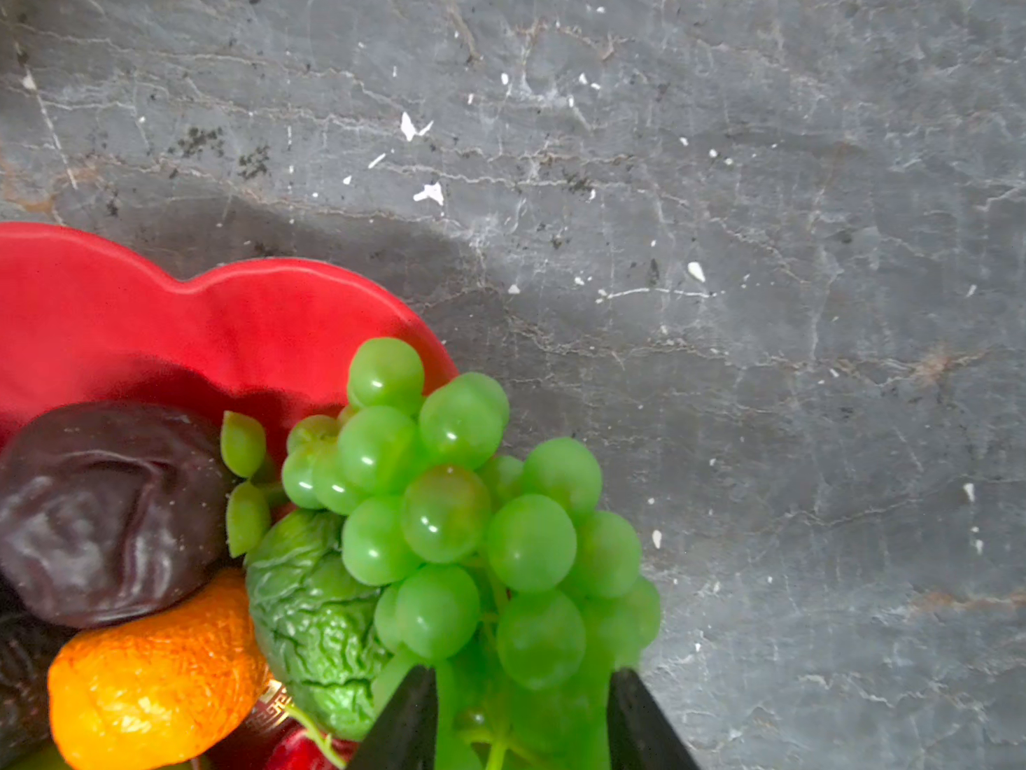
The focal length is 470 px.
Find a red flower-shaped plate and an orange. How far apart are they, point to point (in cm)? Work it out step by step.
Red flower-shaped plate: pixel (33, 319), depth ≈ 13.2 cm
Orange: pixel (155, 684), depth ≈ 12.0 cm
Offset in the image plane ≈ 10.0 cm
Depth offset = 13.2 − 12.0 = 1.2 cm
Straight-line distance = √(offset in the image plane² + depth offset²) = √(10.0² + 1.2²) = 10.1 cm
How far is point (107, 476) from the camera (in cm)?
12.0
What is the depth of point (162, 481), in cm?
12.7
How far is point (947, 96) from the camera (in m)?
0.214
